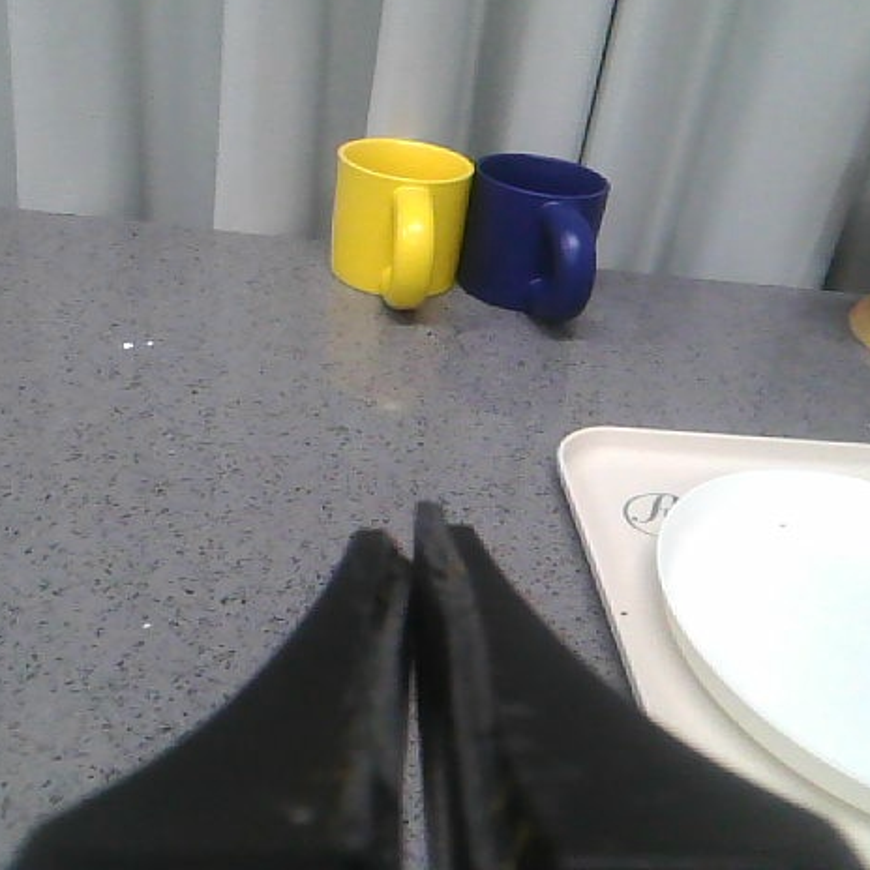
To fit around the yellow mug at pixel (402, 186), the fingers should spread 3 inches.
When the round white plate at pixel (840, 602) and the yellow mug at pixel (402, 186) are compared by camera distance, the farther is the yellow mug.
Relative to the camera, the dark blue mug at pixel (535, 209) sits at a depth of 22 inches.
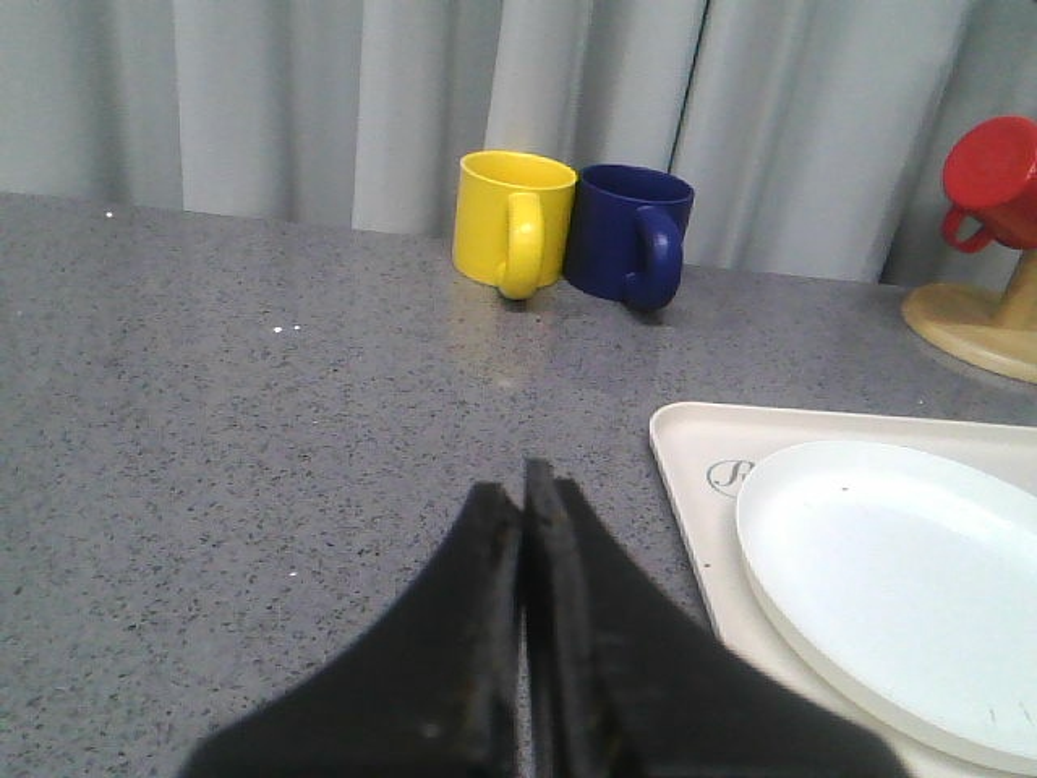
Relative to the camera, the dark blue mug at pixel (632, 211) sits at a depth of 22 inches.
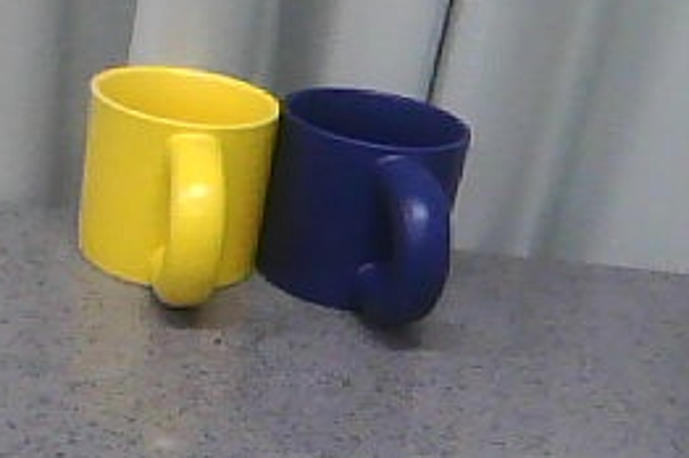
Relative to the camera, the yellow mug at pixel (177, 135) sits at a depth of 22 inches.
